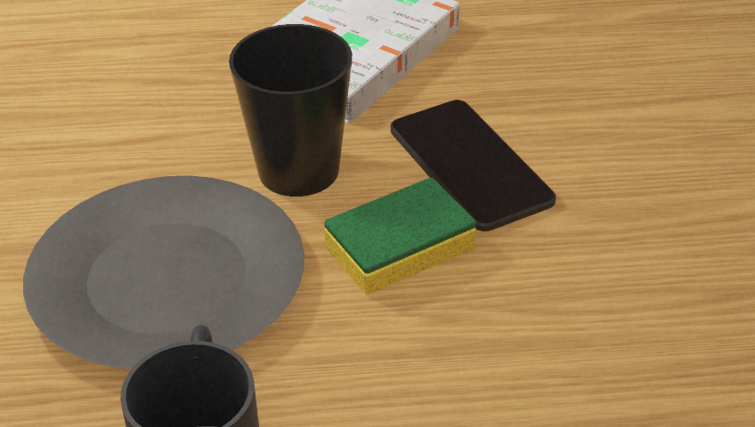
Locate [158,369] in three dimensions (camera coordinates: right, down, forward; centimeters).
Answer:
(-13.2, 9.4, 77.9)

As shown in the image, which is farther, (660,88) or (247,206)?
(660,88)

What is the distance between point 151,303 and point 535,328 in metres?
0.27

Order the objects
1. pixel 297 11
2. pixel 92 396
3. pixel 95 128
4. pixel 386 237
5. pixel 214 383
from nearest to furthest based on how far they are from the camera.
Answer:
pixel 214 383 → pixel 92 396 → pixel 386 237 → pixel 95 128 → pixel 297 11

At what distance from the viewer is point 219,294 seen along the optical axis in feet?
3.00

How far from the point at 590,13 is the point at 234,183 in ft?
1.30

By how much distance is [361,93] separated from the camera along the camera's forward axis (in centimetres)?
106.7

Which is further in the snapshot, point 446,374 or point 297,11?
point 297,11

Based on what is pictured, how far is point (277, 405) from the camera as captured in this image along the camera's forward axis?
0.84 meters

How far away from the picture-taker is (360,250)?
913 millimetres

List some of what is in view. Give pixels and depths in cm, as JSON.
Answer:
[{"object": "sponge", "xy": [400, 235], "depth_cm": 92.5}, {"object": "phone", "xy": [473, 164], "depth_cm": 101.4}]

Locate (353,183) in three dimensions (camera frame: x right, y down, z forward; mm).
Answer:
(-18, -23, 1011)

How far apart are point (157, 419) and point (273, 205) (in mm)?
222

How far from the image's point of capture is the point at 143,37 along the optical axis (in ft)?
3.84

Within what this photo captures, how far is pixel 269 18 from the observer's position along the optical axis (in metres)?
1.19

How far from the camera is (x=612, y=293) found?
0.92m

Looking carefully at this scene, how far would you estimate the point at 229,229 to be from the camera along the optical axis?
37.93 inches

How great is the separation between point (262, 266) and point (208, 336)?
0.407 ft
